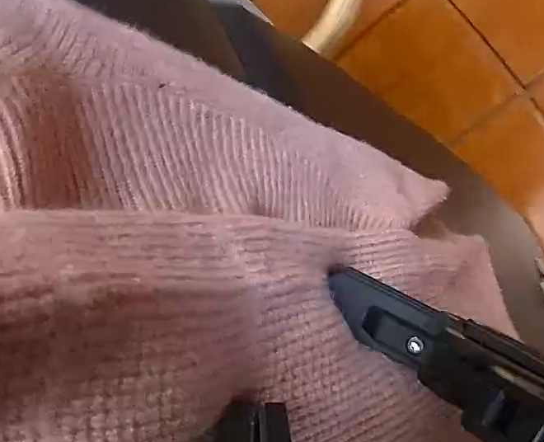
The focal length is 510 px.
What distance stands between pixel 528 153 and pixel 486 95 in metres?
0.159

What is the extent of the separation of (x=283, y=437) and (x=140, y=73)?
0.407 ft

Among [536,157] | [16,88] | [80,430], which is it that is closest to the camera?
[80,430]

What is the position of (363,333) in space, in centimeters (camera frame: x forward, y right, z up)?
(15.9, 2.9, -3.6)

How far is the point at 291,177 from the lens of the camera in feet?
0.637

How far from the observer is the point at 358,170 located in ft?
0.772

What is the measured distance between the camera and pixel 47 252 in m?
0.101

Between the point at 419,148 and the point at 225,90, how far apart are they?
0.442 m

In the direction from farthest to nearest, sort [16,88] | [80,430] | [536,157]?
[536,157]
[16,88]
[80,430]

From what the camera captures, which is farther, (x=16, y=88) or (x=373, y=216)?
(x=373, y=216)

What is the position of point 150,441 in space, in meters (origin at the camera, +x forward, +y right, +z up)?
(0.101, -0.026, -0.047)

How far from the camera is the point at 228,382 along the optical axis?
122mm

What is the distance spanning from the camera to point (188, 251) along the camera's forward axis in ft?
0.424

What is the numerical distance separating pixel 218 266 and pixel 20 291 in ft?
0.181

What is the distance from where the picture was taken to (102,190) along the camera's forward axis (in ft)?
0.441

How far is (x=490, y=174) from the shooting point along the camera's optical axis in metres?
1.044

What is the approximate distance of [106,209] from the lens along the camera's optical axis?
0.435ft

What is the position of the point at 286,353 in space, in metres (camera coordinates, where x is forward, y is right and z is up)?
(0.139, 0.004, -0.037)

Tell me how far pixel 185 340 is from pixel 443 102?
1109mm

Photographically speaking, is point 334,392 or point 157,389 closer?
point 157,389

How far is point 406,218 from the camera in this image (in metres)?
0.247

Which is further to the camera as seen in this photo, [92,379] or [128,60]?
[128,60]

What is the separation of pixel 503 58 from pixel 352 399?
1.078 meters
